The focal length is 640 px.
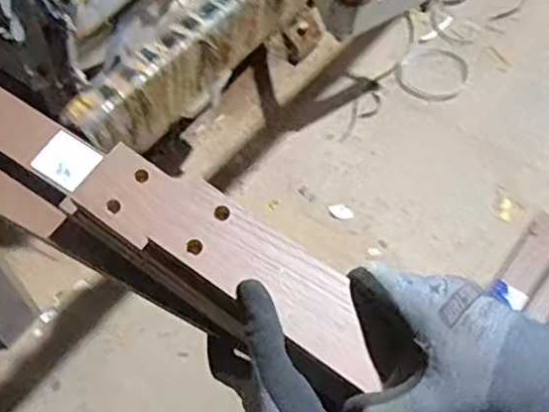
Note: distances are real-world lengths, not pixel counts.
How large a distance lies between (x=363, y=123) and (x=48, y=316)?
1.093 meters

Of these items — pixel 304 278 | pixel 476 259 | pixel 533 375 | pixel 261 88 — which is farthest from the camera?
pixel 261 88

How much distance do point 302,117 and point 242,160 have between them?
24.0 centimetres

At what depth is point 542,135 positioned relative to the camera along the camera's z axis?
6.864 ft

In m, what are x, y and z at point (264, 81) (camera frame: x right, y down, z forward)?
(-0.033, -0.402, 2.068)

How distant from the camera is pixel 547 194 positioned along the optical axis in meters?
1.971

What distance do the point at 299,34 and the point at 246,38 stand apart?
1.149m

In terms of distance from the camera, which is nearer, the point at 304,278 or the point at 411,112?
the point at 304,278

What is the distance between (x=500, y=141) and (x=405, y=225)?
487 millimetres

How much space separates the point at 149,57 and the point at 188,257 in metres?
0.457

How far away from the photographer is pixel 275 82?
2076 millimetres

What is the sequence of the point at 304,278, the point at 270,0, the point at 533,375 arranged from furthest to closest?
the point at 270,0 → the point at 304,278 → the point at 533,375

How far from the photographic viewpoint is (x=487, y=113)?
2.109m

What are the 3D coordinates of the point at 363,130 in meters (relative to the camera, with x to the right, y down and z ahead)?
(0.277, -0.235, 1.998)

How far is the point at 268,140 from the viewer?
1.964 meters

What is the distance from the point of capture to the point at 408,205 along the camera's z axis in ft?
6.173

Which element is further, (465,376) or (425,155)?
(425,155)

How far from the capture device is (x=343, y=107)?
2016 millimetres

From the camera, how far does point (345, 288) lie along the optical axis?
17.24 inches

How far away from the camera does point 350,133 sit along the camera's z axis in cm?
198.8

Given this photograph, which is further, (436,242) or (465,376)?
(436,242)

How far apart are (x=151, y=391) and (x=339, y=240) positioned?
2.106 ft

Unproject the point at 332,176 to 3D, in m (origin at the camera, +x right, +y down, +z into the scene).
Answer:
(0.168, -0.087, 1.878)
